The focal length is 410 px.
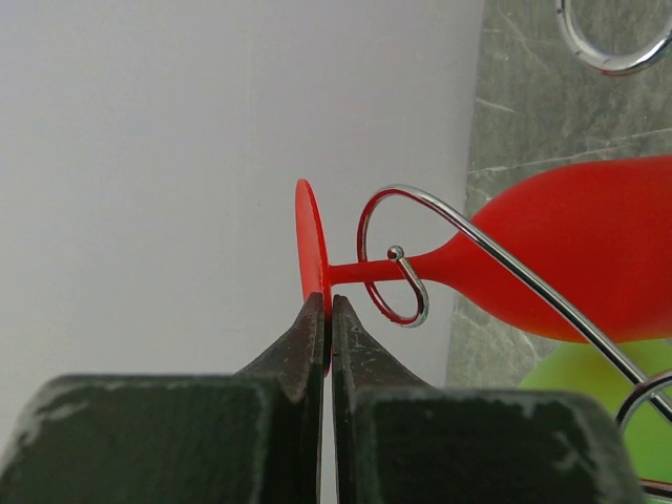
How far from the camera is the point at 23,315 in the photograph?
1.107ft

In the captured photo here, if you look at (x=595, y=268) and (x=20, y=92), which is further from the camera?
(x=20, y=92)

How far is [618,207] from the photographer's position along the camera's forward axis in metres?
0.153

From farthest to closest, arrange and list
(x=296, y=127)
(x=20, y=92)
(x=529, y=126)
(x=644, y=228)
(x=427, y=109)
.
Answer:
(x=427, y=109)
(x=529, y=126)
(x=296, y=127)
(x=20, y=92)
(x=644, y=228)

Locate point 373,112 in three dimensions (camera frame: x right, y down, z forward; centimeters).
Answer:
(4.3, -15.8, 45.7)

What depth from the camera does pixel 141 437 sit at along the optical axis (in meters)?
0.031

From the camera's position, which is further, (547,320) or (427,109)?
(427,109)

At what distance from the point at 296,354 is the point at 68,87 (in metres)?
0.341

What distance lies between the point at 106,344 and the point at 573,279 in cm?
37.6

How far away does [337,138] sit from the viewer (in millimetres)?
442

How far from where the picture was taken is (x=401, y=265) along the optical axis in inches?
6.16

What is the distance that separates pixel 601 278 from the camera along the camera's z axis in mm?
150

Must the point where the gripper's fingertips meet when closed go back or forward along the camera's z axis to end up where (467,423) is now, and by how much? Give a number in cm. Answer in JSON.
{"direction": "back", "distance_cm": 11.7}

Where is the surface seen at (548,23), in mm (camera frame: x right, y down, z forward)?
(225, -244, 429)

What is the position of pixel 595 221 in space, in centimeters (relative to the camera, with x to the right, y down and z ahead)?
(9.8, -1.3, 15.3)

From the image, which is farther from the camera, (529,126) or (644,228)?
(529,126)

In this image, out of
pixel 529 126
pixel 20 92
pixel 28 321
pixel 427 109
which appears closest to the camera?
pixel 20 92

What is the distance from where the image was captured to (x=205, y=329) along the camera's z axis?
41.3 centimetres

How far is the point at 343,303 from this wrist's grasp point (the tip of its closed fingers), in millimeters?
14

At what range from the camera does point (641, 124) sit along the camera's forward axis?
361 mm

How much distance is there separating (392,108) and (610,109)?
8.43 inches

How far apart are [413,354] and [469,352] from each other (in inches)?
2.99

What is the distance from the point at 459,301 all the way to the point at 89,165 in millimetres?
460

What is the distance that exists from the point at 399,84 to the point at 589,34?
18.9 centimetres

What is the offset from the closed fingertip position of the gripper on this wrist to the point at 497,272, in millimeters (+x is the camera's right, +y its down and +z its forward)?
(61, -12, 9)

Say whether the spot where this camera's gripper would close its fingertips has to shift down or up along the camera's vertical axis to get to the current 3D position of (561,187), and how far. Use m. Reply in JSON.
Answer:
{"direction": "up", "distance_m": 0.046}

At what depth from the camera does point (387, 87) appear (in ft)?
1.506
